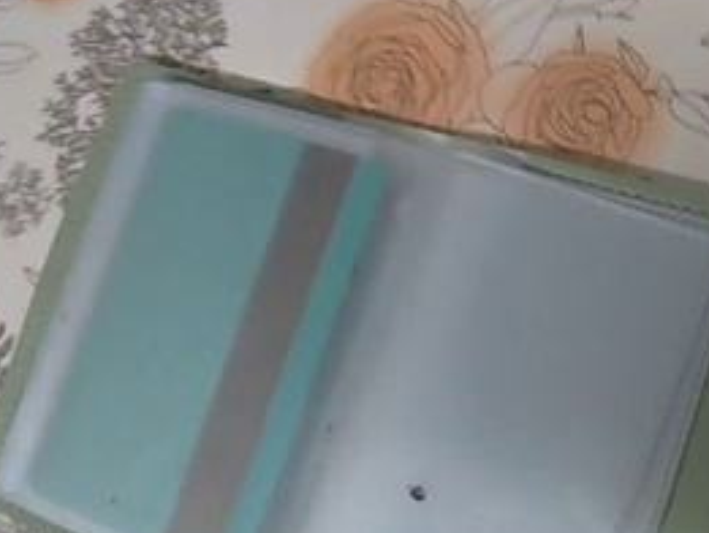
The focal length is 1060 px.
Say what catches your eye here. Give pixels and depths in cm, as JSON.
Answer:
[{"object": "teal card", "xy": [210, 346], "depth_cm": 21.6}, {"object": "open card holder", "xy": [414, 455], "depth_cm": 19.2}]

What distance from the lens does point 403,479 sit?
192 millimetres

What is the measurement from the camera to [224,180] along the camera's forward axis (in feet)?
0.731

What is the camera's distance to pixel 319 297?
0.680 ft

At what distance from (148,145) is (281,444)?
0.239 ft

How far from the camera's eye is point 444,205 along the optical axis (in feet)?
0.658

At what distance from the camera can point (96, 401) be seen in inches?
8.87

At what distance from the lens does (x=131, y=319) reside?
0.741 ft

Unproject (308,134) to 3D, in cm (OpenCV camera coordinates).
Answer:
(-0.9, -2.7, 21.6)

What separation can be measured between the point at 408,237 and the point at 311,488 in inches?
1.98

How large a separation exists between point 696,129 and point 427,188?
5.1cm

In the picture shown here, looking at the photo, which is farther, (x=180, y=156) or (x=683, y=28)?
(x=180, y=156)

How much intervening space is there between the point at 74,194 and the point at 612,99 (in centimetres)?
12.0

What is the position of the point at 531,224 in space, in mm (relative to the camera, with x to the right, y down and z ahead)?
(32, -8, 192)

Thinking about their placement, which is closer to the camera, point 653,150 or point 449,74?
point 653,150

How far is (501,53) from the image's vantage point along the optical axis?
21.0 cm

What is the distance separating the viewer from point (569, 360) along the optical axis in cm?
18.3
